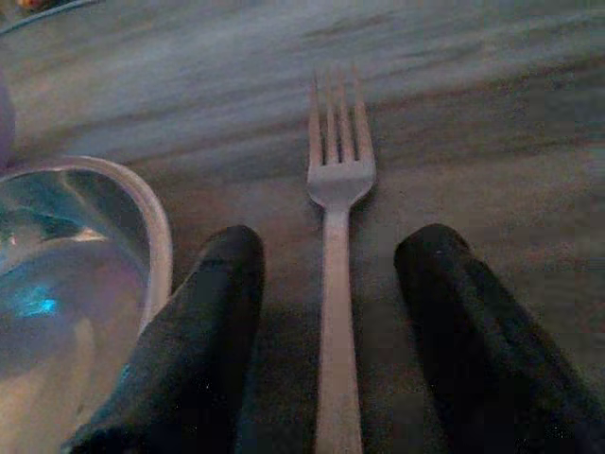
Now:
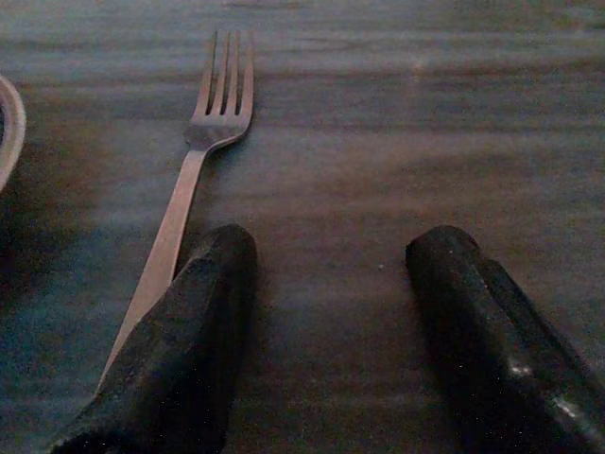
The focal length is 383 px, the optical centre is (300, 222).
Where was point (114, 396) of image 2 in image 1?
on the gripper
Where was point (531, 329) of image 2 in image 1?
on the gripper
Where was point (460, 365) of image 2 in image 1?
on the gripper
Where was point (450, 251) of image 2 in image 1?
on the gripper
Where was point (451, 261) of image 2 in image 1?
on the gripper
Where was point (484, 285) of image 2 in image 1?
on the gripper
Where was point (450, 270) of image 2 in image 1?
on the gripper
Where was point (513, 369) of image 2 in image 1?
on the gripper
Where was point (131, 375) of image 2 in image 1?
on the gripper
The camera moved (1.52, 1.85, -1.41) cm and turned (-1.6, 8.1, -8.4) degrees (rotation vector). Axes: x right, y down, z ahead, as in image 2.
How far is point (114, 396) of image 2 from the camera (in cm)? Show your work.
Same point in image 1: it moves with the camera, so can't triangulate
Depth ≈ 5.3 cm
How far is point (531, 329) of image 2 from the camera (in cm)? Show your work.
Same point in image 1: it moves with the camera, so can't triangulate
Depth ≈ 6.1 cm
